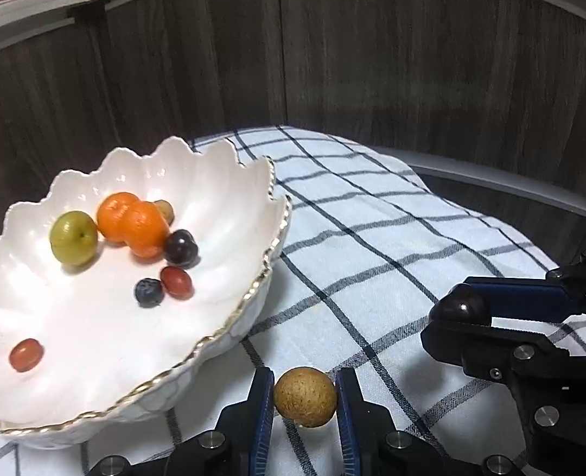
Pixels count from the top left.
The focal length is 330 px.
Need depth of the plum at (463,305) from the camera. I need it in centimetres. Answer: Around 12.2 centimetres.
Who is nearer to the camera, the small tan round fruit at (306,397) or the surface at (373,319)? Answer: The small tan round fruit at (306,397).
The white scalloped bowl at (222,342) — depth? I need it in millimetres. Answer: Around 138 millimetres.
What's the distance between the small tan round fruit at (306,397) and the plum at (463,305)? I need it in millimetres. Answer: Around 74 millimetres.
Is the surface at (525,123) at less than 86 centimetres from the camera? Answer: Yes.
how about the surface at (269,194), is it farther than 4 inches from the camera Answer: Yes.
